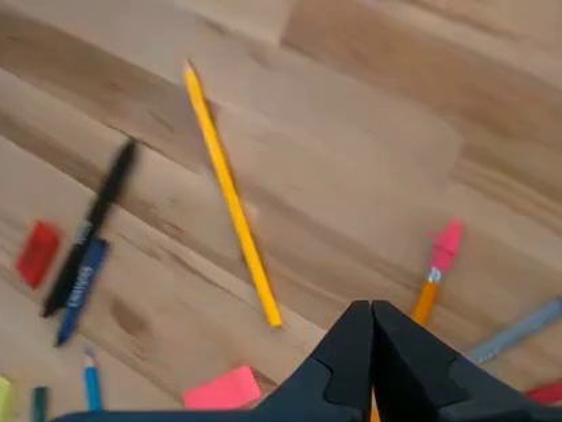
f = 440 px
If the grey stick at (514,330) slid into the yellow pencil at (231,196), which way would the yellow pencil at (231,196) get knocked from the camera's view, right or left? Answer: left
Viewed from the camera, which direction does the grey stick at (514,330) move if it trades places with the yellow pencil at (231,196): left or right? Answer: left
